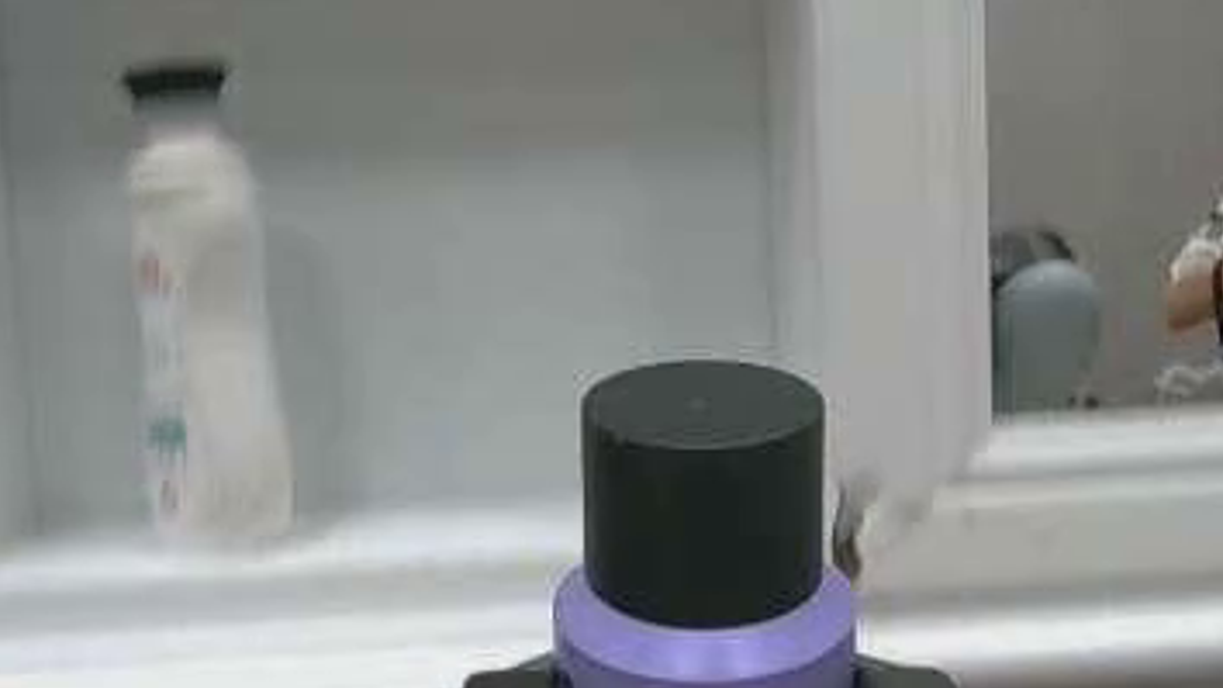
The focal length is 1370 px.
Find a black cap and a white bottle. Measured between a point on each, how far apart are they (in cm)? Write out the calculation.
Black cap: at (181, 77), depth ≈ 40.3 cm
White bottle: at (219, 440), depth ≈ 40.5 cm
Difference across the image ≈ 10.8 cm
Depth difference = 40.5 − 40.3 = 0.2 cm
Distance = √(difference across the image² + depth difference²) = √(10.8² + 0.2²) = 10.8 cm
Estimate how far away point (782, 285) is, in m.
0.47
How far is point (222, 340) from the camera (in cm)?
40.7
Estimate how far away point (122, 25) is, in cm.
46.2
